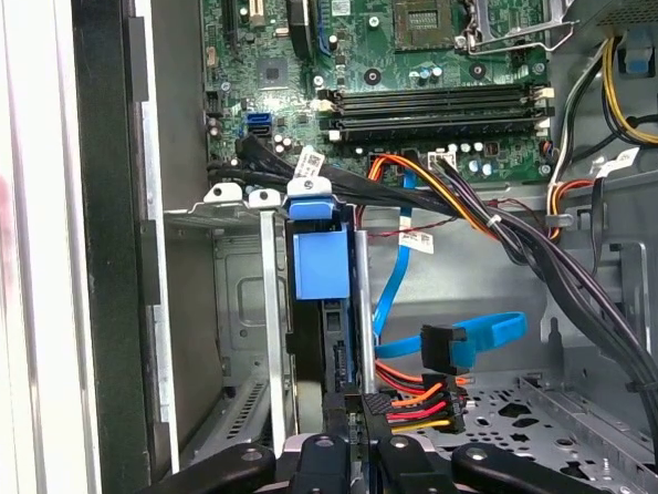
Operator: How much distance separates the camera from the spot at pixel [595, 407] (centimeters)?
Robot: 27.7 cm
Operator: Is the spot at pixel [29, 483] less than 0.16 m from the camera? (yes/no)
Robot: No
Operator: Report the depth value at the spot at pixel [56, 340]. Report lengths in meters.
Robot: 0.335 m
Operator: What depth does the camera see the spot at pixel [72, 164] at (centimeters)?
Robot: 33.4 cm
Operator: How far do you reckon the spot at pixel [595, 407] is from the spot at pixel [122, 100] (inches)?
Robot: 12.3 in
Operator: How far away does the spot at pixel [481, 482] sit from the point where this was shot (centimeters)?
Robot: 9.9 cm
